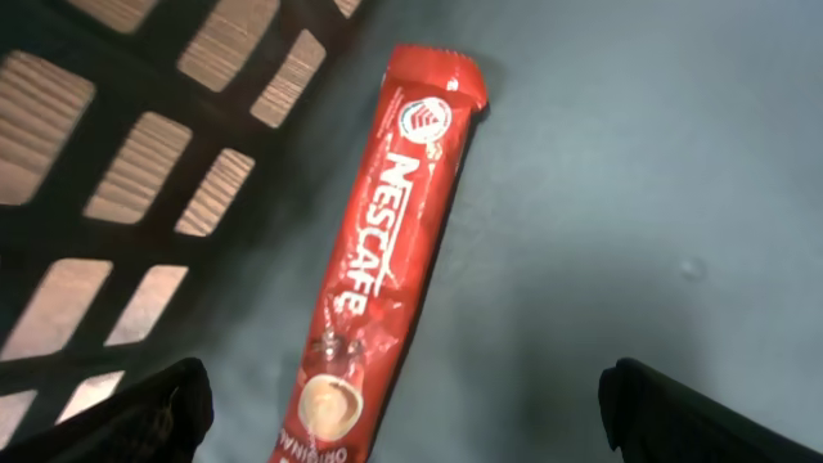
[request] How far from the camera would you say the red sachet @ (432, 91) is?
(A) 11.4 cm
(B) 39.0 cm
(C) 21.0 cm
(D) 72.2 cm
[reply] A
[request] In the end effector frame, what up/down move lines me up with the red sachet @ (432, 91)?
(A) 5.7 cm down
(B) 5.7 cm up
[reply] B
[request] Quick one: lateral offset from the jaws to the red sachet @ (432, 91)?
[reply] 0.6 cm to the right
